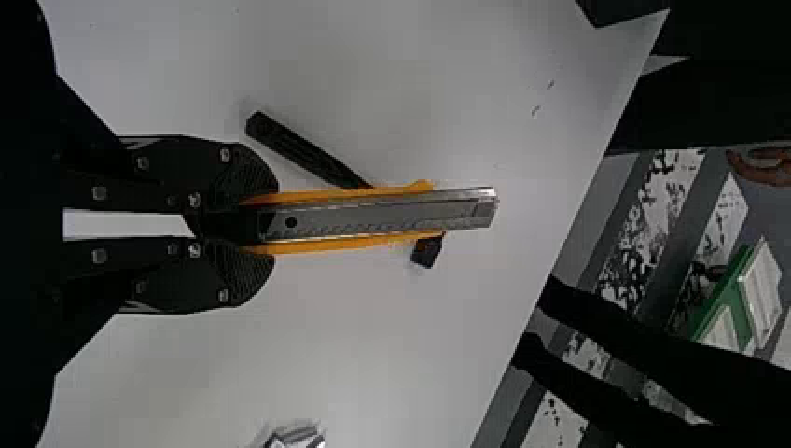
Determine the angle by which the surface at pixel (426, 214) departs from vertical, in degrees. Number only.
69

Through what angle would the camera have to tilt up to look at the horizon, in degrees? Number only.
59

